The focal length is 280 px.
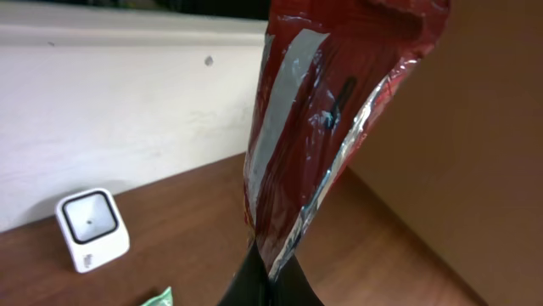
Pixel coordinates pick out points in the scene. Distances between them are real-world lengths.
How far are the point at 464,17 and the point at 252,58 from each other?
20.77 inches

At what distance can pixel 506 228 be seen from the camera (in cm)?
69.9

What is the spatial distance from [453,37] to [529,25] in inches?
5.57

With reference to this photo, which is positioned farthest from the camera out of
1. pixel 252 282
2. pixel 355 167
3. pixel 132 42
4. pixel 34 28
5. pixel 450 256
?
pixel 355 167

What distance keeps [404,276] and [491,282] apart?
0.788ft

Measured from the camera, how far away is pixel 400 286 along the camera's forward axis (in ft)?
2.441

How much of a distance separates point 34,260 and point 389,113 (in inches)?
36.92

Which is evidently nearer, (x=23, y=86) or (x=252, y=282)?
(x=252, y=282)

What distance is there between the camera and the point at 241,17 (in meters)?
0.562

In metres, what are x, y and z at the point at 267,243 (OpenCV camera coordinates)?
(-0.001, 0.024, 0.075)

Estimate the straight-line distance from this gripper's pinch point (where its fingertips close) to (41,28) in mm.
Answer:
416

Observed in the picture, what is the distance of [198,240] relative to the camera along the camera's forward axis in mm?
628

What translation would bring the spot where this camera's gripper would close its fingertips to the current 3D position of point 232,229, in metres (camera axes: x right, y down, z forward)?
(-0.096, 0.152, 0.583)

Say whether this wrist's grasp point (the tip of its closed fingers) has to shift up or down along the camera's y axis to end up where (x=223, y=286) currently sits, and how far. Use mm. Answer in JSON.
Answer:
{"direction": "down", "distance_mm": 244}

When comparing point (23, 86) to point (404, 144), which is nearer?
point (23, 86)

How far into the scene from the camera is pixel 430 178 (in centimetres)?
81.9

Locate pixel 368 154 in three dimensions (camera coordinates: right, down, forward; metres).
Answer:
(0.338, 0.002, 0.966)

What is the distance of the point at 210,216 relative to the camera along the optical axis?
2.235 feet

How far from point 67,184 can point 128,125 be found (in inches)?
6.51

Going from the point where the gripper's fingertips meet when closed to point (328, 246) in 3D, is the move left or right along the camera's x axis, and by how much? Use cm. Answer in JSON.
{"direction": "right", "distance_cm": 15.5}

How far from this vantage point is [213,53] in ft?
1.722

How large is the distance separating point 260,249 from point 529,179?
0.822 metres

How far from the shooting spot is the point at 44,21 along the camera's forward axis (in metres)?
0.339

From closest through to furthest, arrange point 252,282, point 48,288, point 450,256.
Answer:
point 252,282
point 48,288
point 450,256

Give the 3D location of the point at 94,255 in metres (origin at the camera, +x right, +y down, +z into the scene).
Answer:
(-0.316, 0.181, 0.485)

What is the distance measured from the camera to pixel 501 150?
26.13 inches

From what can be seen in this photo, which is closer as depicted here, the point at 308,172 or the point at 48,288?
the point at 308,172
